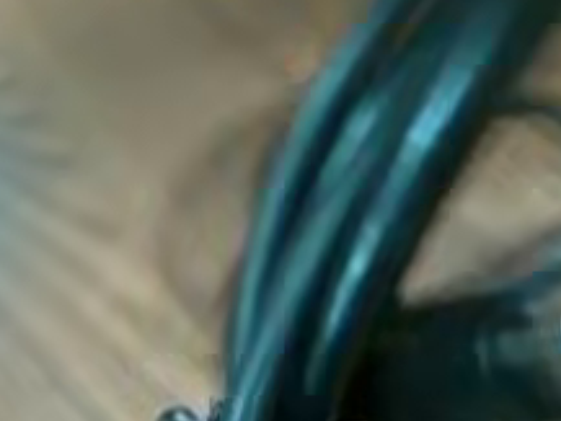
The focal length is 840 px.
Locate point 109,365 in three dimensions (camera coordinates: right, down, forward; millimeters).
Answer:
(-62, 56, 308)

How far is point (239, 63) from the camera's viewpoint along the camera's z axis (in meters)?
0.33

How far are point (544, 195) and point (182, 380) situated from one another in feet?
0.44

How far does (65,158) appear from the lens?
355 millimetres

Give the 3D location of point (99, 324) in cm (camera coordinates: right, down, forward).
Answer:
(-6.7, 4.2, 31.6)

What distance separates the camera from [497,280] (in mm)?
258

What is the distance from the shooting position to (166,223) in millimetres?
319

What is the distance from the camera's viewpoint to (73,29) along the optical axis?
38.2cm

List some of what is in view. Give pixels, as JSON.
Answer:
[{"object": "small black plug", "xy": [476, 370]}]

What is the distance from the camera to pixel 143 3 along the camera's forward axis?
36.9 cm

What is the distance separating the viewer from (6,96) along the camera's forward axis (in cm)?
38.6

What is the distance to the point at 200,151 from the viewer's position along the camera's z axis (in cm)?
32.5
